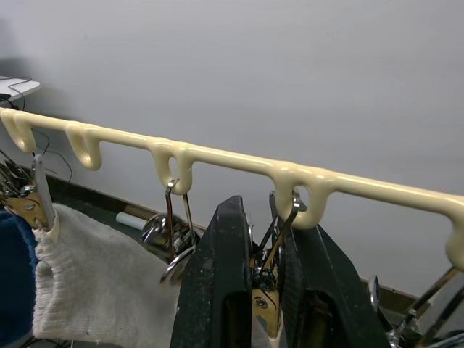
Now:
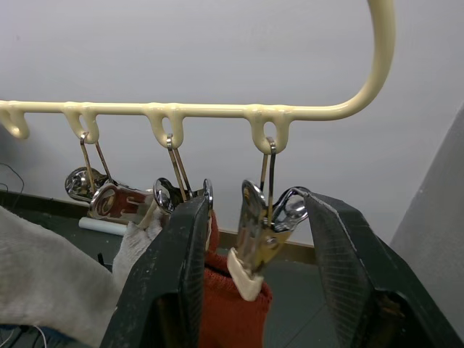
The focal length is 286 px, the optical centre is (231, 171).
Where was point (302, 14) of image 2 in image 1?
[372, 31]
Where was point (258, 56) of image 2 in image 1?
[318, 71]
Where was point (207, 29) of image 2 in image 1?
[268, 40]
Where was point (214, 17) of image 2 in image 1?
[277, 28]
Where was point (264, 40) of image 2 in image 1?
[326, 56]
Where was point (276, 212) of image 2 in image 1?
moved
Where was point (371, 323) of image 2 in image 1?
on the gripper
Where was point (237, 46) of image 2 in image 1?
[297, 59]
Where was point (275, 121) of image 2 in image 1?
moved
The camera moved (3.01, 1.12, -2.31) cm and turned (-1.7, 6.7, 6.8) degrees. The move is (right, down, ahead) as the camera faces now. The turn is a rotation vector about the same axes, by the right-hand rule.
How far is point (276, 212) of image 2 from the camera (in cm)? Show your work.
Match in image 1: it moved, so can't triangulate
Depth: about 13.1 cm
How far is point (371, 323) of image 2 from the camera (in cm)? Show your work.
Match in image 1: it moves with the camera, so can't triangulate
Depth: about 6.3 cm
